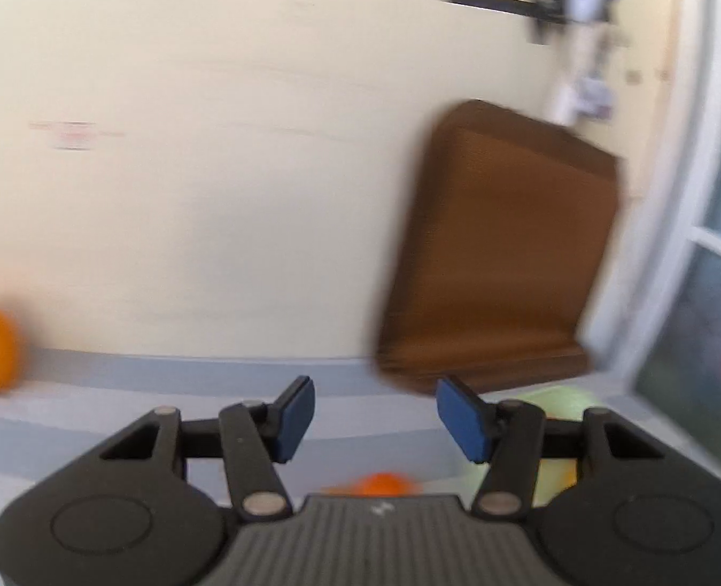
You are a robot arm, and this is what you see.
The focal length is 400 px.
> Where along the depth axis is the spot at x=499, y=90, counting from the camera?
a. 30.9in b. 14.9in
b. 14.9in
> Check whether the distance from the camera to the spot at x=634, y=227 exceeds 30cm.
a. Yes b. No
a. Yes
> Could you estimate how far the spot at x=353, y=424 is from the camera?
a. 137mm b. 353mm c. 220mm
b. 353mm
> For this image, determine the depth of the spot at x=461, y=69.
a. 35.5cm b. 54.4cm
a. 35.5cm
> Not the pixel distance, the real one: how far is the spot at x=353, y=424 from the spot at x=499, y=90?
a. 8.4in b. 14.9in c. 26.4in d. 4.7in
b. 14.9in
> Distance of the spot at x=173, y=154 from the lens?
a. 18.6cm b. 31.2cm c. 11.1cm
b. 31.2cm
